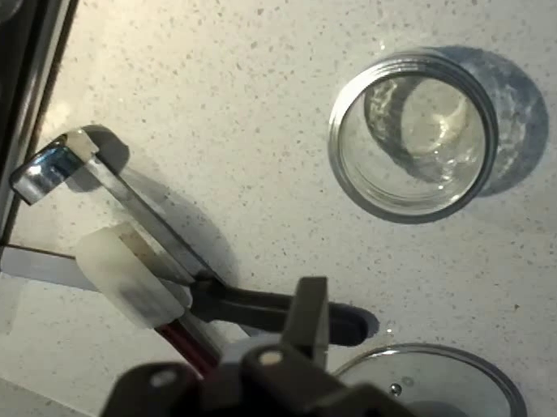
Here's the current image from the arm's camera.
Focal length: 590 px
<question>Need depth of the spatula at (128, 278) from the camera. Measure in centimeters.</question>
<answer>45 cm.</answer>
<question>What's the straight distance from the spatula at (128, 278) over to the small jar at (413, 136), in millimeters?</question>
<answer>230 mm.</answer>
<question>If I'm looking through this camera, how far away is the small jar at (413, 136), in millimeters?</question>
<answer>367 mm.</answer>
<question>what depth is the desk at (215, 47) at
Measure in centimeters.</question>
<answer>37 cm.</answer>
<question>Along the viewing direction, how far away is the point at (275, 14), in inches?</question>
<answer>14 in.</answer>
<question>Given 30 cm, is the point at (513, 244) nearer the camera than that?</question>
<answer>No.</answer>
